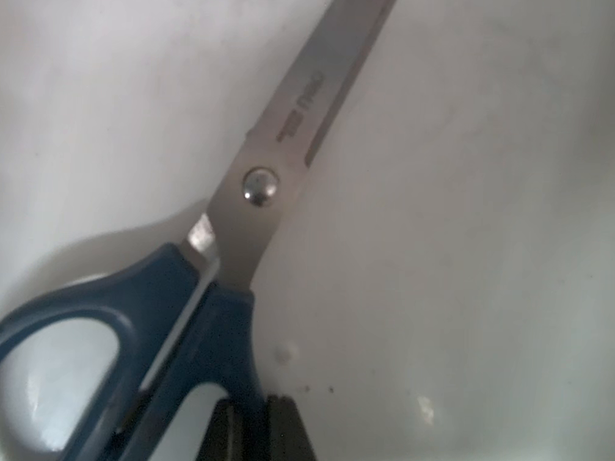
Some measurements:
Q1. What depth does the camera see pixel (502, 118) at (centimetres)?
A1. 9.6 centimetres

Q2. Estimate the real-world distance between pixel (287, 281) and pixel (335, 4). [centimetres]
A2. 5.7 centimetres

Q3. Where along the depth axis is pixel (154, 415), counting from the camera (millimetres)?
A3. 81 millimetres

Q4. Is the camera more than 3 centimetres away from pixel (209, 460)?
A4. yes

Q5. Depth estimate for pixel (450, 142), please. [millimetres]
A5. 96 millimetres

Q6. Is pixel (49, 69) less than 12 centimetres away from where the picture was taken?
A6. yes

